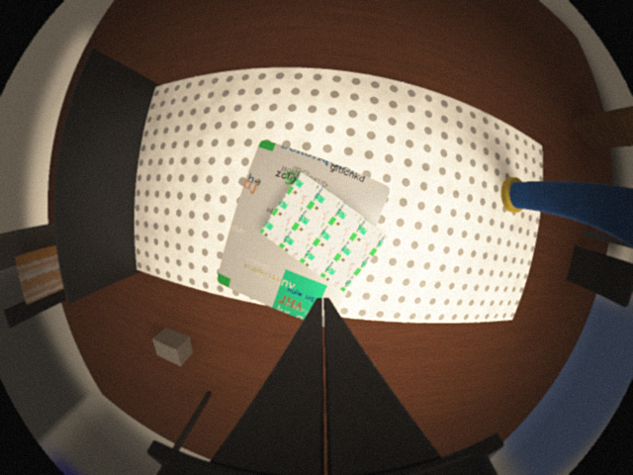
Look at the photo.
The side of the gripper that point [244, 226] is on is the left.
As far as I can tell, the book is 40.9 cm from the camera.
In the left-right direction, point [240, 295] is displaced from the claw by 18.3 cm left.
Measured left/right from the fingertips, point [230, 236] sits 19.3 cm left.
Along where the gripper points, the separation between its tips and point [240, 295] is 30.5 cm.
The remaining forward travel before the fingers are even with point [244, 226] is 30.4 cm.
